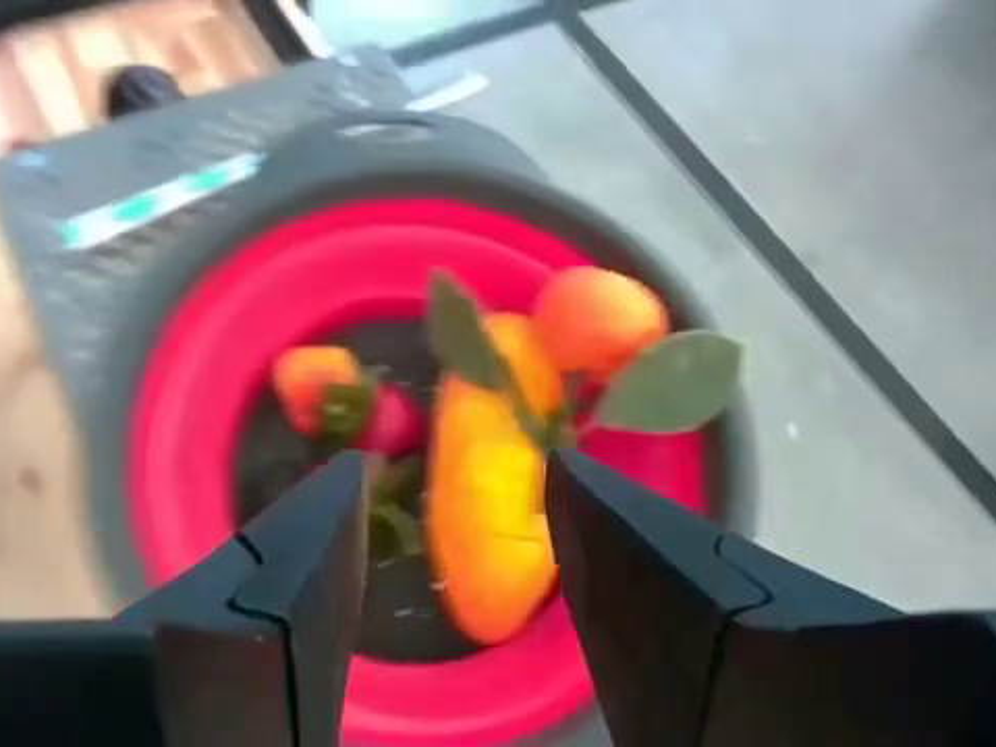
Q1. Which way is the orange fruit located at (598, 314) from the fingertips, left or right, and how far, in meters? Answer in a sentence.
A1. Laterally, the orange fruit located at (598, 314) lies away from the gripper tips by 0.049 m right.

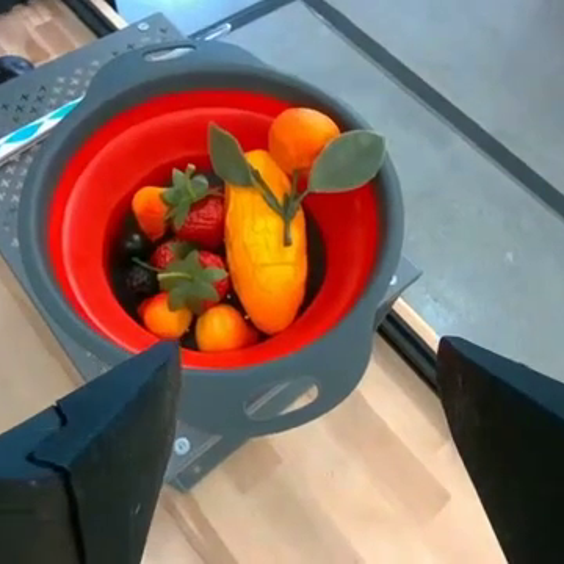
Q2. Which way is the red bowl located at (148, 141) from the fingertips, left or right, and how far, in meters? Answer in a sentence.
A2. Laterally, the red bowl located at (148, 141) lies away from the gripper tips by 0.090 m left.

